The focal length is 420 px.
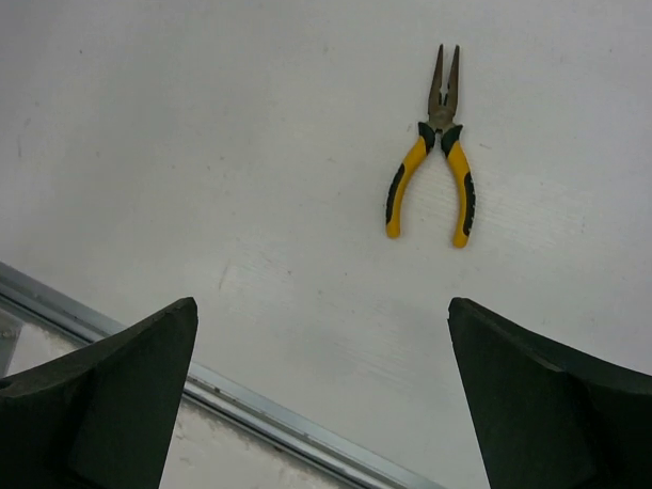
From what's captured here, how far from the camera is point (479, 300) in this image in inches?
13.23

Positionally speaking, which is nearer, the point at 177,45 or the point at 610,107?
the point at 610,107

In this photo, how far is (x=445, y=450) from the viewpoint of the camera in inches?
13.48

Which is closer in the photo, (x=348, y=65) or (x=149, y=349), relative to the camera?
(x=149, y=349)

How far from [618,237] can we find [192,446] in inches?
15.75

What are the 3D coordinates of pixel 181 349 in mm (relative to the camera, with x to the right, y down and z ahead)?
(-46, 34, 134)

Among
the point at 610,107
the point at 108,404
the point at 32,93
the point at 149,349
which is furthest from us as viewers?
the point at 32,93

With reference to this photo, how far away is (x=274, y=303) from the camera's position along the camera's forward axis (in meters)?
0.374

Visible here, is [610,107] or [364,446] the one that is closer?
[610,107]

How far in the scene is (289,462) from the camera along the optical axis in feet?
1.199

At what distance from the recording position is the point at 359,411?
0.357m

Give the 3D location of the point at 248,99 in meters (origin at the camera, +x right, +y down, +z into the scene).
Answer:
(-0.070, -0.130, 0.378)

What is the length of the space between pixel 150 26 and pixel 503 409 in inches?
17.38

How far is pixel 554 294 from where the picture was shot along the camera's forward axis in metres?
0.324

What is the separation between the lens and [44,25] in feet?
1.396

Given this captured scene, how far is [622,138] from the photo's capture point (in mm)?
314

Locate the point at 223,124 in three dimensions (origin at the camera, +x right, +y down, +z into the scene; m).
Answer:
(-0.094, -0.110, 0.383)

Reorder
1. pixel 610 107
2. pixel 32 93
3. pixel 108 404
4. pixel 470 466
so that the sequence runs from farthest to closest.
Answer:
pixel 32 93
pixel 470 466
pixel 610 107
pixel 108 404

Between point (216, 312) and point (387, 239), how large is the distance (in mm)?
170

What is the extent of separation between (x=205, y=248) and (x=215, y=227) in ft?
0.069

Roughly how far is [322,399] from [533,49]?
1.098ft

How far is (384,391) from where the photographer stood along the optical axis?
0.353 meters

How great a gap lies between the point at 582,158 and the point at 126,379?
344mm
